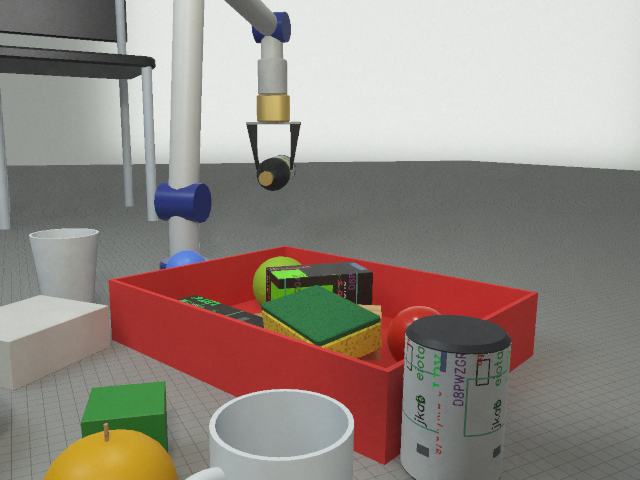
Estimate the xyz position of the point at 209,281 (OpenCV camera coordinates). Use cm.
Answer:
(-15.3, 5.7, 78.4)

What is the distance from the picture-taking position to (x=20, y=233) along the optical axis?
4.642ft

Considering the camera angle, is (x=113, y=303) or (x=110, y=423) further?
(x=113, y=303)

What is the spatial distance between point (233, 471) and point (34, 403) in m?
0.33

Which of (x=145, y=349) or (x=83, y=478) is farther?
(x=145, y=349)

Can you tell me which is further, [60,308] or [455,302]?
[455,302]

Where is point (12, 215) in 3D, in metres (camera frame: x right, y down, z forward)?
(-0.936, -0.075, 1.725)

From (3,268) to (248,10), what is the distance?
68.1cm

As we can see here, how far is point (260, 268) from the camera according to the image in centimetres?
76.6

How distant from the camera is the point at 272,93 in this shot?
1.29 m

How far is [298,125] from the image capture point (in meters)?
1.33

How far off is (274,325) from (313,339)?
0.07 meters

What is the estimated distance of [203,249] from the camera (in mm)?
1242

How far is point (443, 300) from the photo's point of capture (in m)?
0.72

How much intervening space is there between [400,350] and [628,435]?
210mm

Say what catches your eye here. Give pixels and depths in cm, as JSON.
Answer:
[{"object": "cup", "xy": [66, 262], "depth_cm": 74.9}, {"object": "box", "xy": [48, 337], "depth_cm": 58.0}]

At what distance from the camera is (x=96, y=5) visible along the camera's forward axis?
1.84m

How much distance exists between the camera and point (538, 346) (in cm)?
68.2
